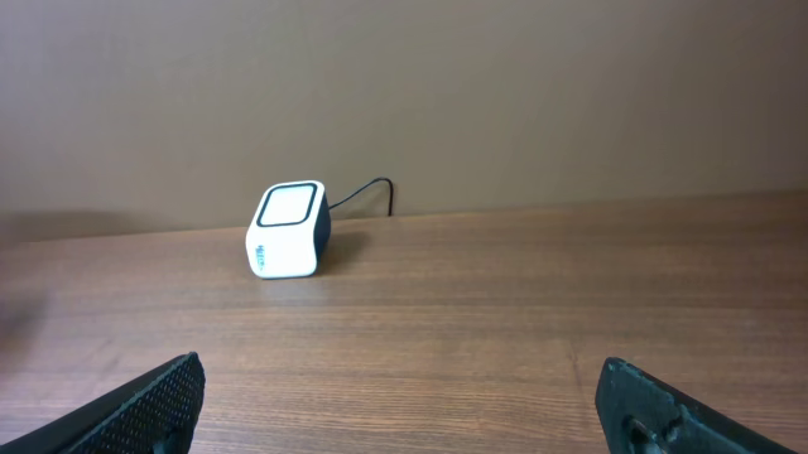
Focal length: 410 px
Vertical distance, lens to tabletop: 258mm
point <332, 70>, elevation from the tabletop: 225mm
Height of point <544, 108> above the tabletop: 142mm
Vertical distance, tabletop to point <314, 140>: 132mm
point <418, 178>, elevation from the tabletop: 58mm
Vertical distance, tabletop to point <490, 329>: 0mm
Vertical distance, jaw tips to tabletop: 187mm
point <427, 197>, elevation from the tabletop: 26mm
